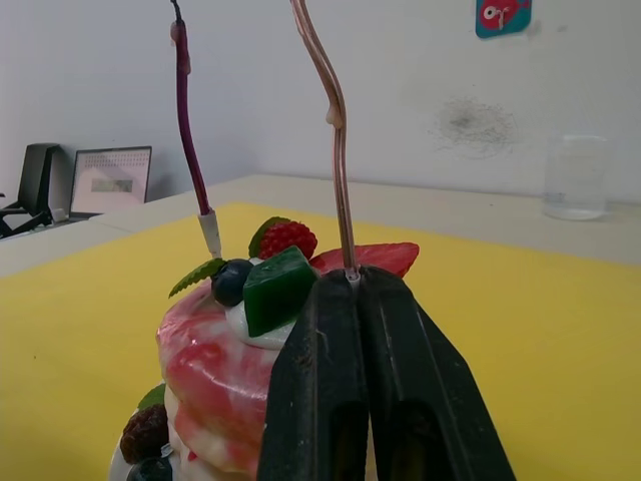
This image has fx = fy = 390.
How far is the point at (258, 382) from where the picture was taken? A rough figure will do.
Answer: About 10 centimeters
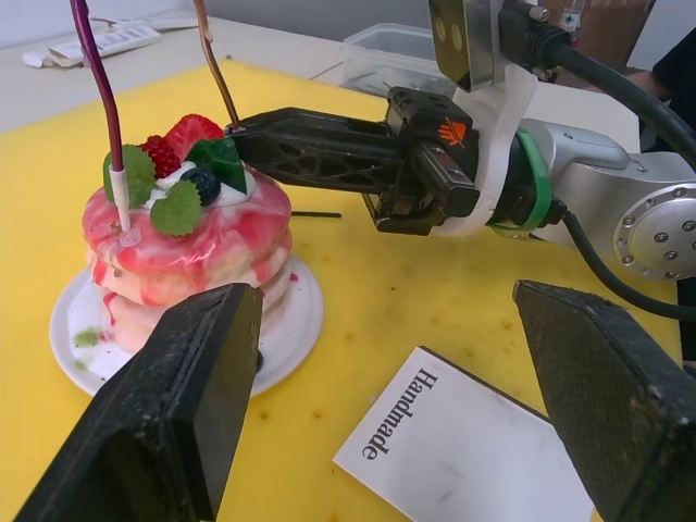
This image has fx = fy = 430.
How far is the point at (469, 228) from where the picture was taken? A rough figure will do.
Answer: About 20 centimeters
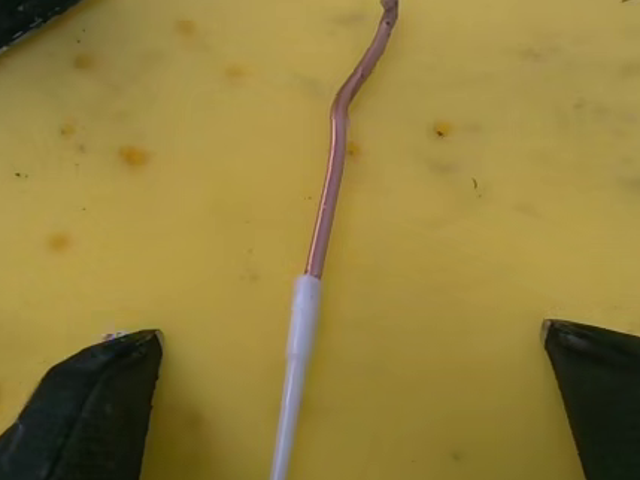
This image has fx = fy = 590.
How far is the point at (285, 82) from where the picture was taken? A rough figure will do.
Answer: About 13 centimeters
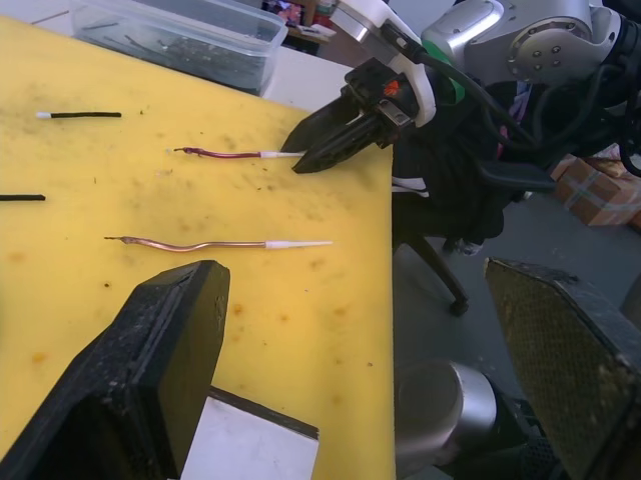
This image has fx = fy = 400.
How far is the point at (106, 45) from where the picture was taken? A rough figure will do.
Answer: About 39 centimeters
